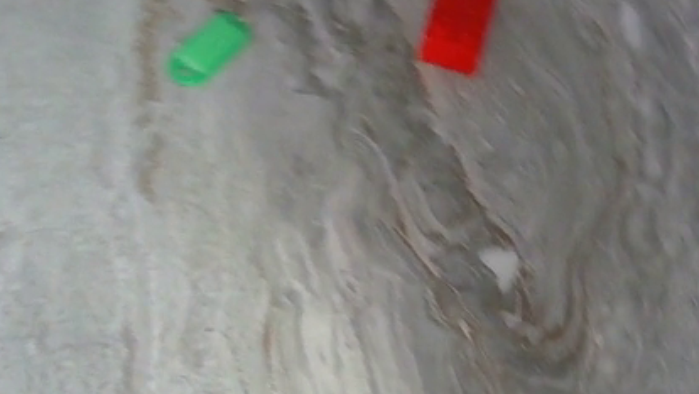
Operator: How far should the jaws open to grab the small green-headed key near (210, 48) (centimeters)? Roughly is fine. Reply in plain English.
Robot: It measures about 2 centimetres.
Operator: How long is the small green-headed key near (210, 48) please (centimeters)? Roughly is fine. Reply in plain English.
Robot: Estimated 5 centimetres.
